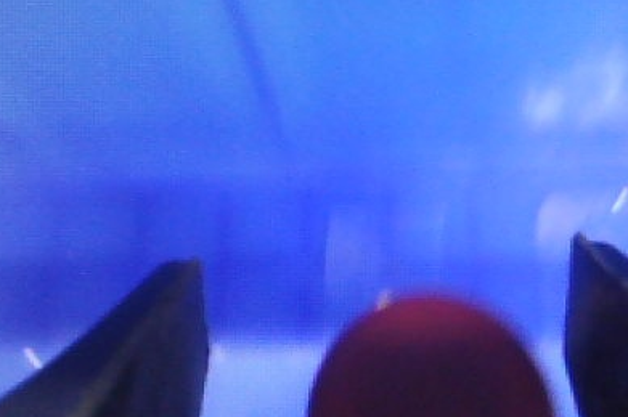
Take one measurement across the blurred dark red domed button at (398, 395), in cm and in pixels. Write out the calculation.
Real size ≈ 3.8 cm
Opposite edges: (309, 395), (550, 395)
Size in the image = 550 − 309 = 241 px
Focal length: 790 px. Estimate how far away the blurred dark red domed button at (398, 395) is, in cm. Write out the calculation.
Depth = focal length × real size / size in the image = 790 × 3.8 / 241 = 12.5 cm
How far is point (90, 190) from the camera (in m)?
0.22
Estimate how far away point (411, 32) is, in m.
0.15
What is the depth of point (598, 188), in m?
0.21
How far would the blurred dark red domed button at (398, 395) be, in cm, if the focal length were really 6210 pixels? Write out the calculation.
Depth = focal length × real size / size in the image = 6210 × 3.8 / 241 = 97.9 cm
